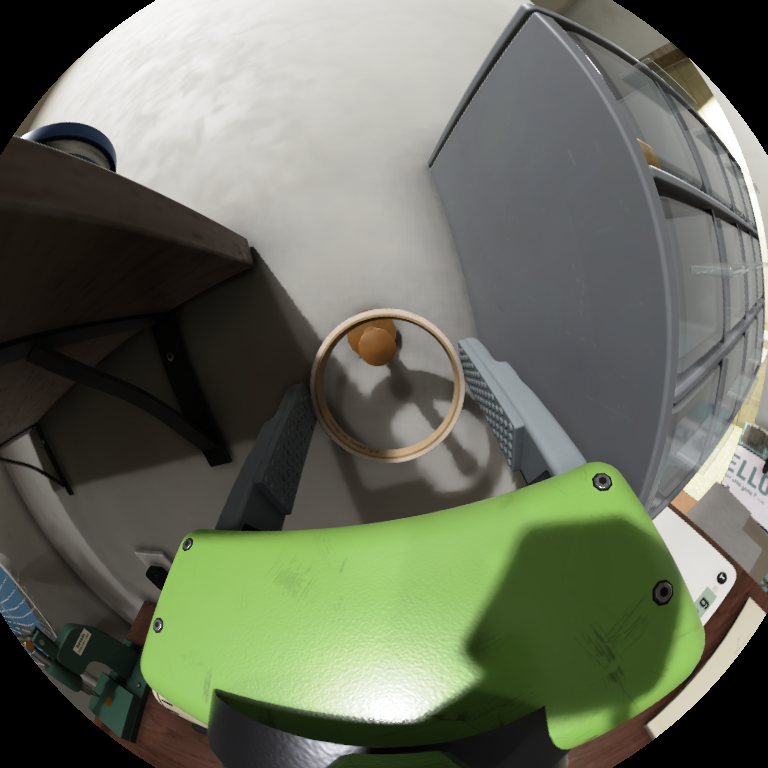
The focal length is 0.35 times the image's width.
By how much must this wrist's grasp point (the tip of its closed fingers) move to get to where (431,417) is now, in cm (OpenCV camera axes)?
(3.5, 2.9, 4.9)

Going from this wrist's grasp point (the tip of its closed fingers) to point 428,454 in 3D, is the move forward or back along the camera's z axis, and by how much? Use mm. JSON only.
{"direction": "forward", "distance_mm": 58}

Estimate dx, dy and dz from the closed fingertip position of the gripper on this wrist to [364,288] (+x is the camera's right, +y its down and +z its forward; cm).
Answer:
(-1.2, -5.7, 1.9)

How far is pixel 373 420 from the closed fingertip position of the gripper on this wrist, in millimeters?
55

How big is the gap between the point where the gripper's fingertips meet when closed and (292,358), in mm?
69

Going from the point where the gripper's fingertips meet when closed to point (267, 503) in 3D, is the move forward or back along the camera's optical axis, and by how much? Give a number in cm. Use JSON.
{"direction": "back", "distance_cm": 6.0}

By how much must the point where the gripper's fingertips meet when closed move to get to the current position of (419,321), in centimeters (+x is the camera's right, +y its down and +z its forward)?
(1.8, -2.8, -1.2)

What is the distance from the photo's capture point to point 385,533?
0.04 meters

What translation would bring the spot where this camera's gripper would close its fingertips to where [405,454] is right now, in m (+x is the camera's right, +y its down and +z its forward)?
(0.012, 0.043, -0.002)

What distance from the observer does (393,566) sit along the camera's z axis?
0.04 meters

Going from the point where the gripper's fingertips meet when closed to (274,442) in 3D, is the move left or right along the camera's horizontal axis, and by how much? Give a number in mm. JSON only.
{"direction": "left", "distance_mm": 44}

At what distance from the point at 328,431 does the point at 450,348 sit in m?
0.08

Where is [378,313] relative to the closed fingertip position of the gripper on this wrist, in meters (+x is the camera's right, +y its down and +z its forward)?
(-0.003, -0.032, -0.010)

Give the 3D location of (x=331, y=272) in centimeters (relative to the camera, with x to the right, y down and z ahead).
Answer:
(-3.4, -7.2, 16.0)

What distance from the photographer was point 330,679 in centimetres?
2.1

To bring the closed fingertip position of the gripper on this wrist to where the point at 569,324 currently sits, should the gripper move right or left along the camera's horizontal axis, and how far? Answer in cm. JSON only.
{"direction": "right", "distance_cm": 6.9}

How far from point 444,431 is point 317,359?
0.08 m

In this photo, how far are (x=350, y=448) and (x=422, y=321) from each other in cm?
7.9

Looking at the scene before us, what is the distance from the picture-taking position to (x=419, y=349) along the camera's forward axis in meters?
0.18

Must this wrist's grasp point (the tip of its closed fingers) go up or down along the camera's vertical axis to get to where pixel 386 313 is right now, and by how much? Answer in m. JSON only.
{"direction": "up", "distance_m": 0.032}
